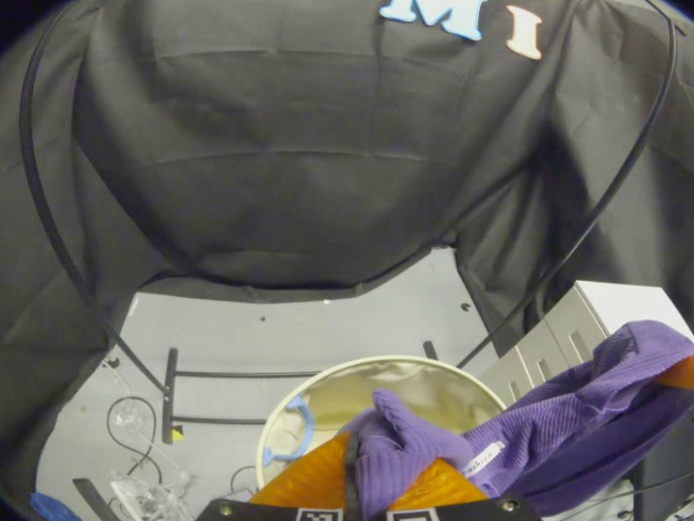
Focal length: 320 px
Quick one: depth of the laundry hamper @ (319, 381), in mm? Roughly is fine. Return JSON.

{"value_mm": 386}

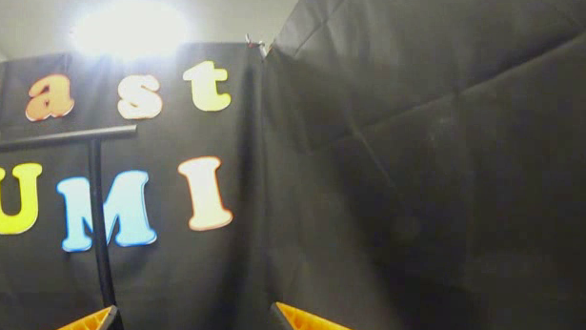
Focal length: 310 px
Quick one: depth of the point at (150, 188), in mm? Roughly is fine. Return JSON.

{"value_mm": 1027}

